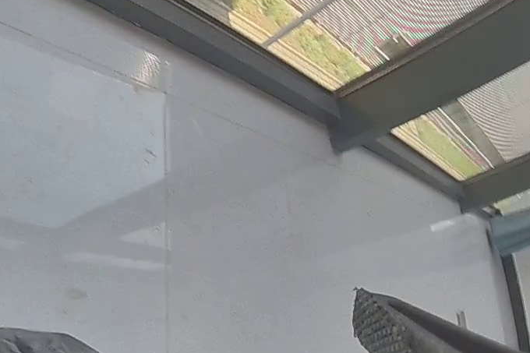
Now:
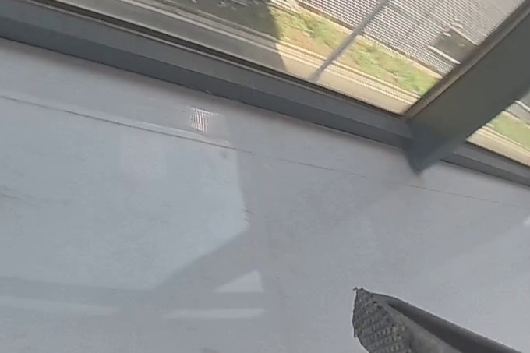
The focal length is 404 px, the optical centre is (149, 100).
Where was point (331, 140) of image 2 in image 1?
[256, 101]
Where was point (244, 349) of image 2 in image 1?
[118, 300]
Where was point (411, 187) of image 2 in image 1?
[328, 165]
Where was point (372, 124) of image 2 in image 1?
[303, 95]
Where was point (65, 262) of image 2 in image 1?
out of view
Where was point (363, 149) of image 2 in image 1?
[288, 118]
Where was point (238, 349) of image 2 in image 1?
[111, 299]
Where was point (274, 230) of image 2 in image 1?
[175, 179]
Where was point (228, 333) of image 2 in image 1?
[103, 279]
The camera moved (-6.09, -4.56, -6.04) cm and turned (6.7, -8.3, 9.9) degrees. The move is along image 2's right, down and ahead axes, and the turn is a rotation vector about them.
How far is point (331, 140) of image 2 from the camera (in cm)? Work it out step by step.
Match in image 1: (256, 101)
Lens distortion: too large to triangulate
Depth by eye ≈ 97.2 cm
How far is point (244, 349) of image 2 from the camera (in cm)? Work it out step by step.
Match in image 1: (118, 300)
Lens distortion: too large to triangulate
Depth by eye ≈ 55.8 cm
